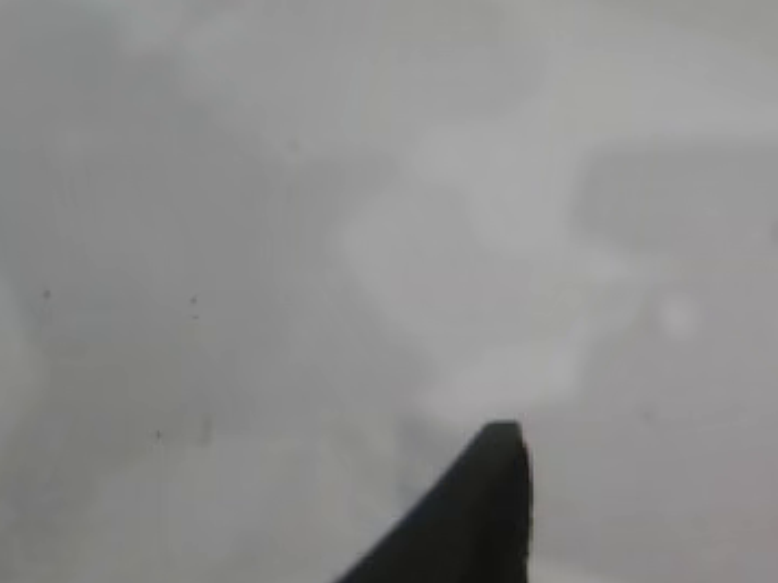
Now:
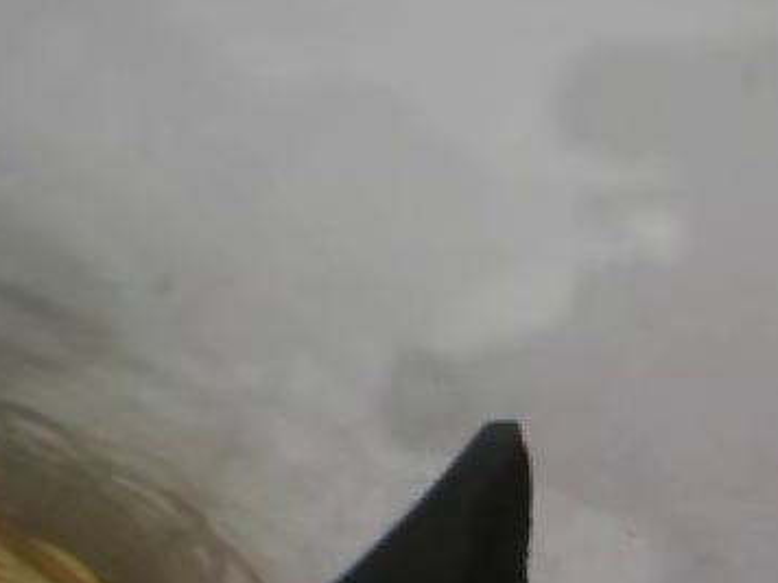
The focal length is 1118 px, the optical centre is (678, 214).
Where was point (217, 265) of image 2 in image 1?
[262, 415]
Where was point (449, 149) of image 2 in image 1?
[488, 300]
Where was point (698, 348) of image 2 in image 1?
[730, 496]
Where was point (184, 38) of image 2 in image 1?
[238, 196]
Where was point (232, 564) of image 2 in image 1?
out of view
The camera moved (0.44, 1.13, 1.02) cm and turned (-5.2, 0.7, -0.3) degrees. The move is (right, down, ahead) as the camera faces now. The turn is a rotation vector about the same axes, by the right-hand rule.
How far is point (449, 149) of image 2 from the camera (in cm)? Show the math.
Same point in image 1: (488, 300)
Lens distortion: small
With the camera's turn undone = (488, 300) rotated by (5.2, -0.7, 0.3) degrees = (474, 197)
Disparity in y = 197 - 149 = 48 px
Pixels from centre = 197 - 214 = -17 px
Depth = (focal length * move down - pixels from centre * move ahead) / disparity = (1118 * 1.13 - (-17) * 1.02) / 48 = (1263.34 - (-17.34)) / 48 = 1280.68 / 48 = 26.7 cm
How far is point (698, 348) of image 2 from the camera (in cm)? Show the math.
Same point in image 1: (730, 496)
Lens distortion: small
With the camera's turn undone = (730, 496) rotated by (5.2, -0.7, 0.3) degrees = (714, 390)
Disparity in y = 390 - 348 = 42 px
Pixels from centre = 390 - 214 = 176 px
Depth = (focal length * move down - pixels from centre * move ahead) / disparity = (1118 * 1.13 - 176 * 1.02) / 42 = (1263.34 - 179.52) / 42 = 1083.82 / 42 = 25.8 cm
